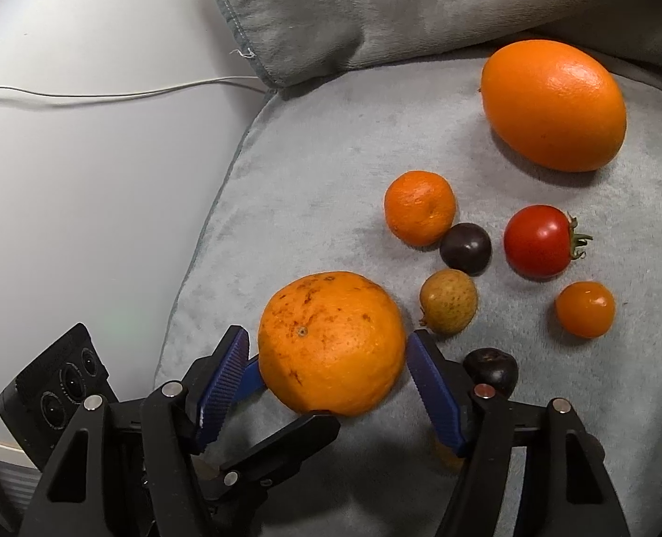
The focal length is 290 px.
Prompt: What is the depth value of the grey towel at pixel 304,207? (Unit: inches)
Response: 8.1 inches.

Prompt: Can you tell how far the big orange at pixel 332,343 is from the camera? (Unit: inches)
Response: 4.3 inches.

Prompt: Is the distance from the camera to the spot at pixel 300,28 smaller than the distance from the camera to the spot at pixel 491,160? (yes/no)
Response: No.

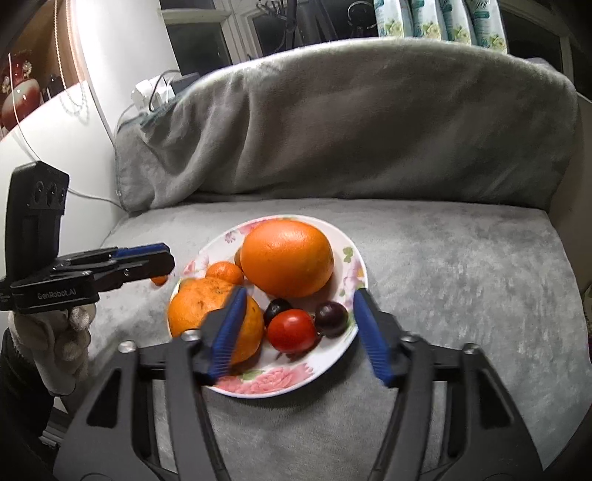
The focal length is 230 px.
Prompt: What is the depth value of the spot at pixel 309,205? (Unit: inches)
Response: 11.6 inches.

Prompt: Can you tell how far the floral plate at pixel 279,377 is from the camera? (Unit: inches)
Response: 5.0 inches.

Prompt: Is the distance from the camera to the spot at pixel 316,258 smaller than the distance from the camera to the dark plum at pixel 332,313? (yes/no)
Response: No.

